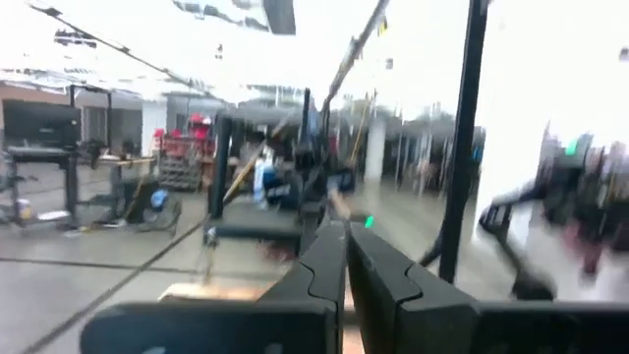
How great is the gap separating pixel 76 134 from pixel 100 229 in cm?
113.5

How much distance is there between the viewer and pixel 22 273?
2.456m

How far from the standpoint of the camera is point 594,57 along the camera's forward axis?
7.442 ft

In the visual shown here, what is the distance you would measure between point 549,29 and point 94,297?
13.274 feet

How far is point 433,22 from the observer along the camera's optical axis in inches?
144.08

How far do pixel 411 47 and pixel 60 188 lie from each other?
4615mm

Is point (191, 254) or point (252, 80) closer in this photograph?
point (191, 254)

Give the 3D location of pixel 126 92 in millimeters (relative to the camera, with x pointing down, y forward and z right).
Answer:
(-1174, 4256, -2575)

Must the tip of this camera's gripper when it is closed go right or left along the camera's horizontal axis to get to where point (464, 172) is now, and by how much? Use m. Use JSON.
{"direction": "right", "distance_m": 0.332}

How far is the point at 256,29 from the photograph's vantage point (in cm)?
363.2

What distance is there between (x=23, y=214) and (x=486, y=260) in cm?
477.3

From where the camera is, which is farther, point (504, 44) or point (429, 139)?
point (429, 139)

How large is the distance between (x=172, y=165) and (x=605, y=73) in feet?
15.008

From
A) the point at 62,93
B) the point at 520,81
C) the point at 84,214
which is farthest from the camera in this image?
the point at 62,93

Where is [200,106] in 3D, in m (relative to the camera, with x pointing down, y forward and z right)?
(-1.019, 4.413, -1.630)

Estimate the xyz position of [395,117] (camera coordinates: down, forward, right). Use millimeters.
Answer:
(-820, 4175, 1028)

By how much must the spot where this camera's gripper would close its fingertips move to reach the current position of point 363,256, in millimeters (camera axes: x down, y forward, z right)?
(0, -28, 2)

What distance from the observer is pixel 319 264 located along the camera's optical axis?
74mm

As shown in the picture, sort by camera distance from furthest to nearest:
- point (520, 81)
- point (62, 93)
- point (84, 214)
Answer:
1. point (62, 93)
2. point (84, 214)
3. point (520, 81)

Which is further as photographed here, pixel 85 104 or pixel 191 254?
pixel 85 104

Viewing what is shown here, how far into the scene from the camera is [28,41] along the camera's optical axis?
11.371ft

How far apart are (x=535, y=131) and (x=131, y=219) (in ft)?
13.844

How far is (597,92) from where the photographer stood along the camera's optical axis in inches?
88.18

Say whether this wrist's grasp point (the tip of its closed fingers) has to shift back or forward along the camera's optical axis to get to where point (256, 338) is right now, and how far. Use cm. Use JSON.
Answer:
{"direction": "back", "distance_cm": 7.4}

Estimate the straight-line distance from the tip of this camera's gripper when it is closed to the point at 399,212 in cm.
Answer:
409.6

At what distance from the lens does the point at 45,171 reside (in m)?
3.788

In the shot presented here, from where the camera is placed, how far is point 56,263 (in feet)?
8.720
